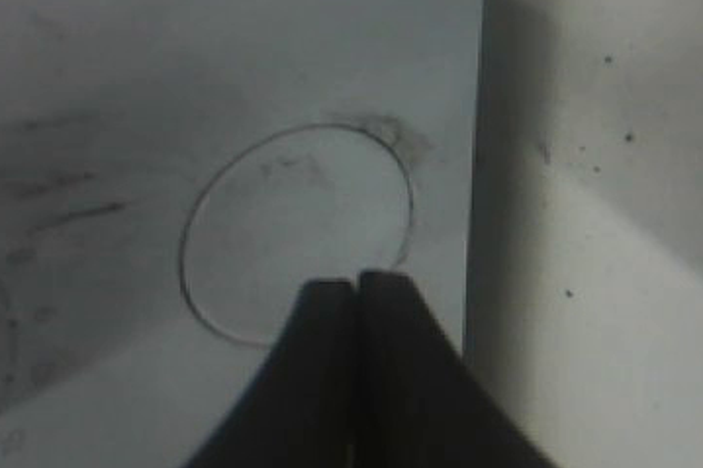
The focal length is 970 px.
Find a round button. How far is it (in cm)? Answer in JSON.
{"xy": [314, 204], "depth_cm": 14.0}
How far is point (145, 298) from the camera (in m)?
0.13
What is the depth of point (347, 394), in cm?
9.1
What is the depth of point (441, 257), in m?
0.15
